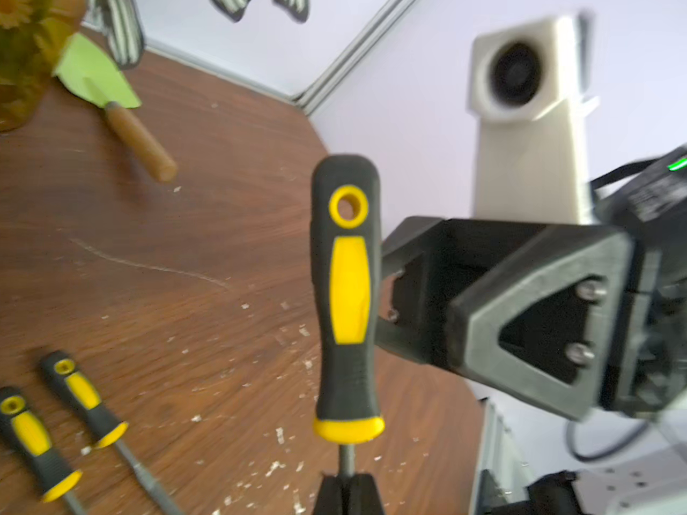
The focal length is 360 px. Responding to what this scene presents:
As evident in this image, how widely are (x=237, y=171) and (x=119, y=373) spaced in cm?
30.0

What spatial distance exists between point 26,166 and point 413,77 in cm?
67.2

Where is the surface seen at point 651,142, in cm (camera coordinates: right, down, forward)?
(50.0, -17.4, 60.7)

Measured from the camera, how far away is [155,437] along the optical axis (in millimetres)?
239

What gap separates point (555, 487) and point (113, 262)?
1.827 feet

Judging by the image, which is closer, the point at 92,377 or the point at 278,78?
the point at 92,377

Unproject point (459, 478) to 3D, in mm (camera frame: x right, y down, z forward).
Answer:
(166, 296, 506)

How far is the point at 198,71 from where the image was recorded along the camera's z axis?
539mm

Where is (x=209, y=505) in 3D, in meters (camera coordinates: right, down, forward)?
(-0.093, 0.162, 0.242)

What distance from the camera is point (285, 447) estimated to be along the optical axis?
314 mm

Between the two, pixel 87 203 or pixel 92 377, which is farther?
pixel 87 203

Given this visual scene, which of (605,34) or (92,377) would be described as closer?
(92,377)

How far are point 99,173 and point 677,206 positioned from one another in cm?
39.9

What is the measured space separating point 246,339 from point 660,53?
2.424ft

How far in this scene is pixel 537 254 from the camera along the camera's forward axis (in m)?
0.111

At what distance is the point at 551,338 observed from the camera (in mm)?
131

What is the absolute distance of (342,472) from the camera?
0.085 meters

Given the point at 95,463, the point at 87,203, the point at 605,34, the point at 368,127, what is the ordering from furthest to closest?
the point at 368,127
the point at 605,34
the point at 87,203
the point at 95,463

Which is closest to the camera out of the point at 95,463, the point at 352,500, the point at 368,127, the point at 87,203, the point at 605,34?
the point at 352,500

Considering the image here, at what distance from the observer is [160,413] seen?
249 mm

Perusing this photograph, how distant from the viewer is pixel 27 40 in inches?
9.01

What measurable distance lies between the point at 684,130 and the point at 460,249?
26.15 inches

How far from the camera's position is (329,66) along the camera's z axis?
787mm
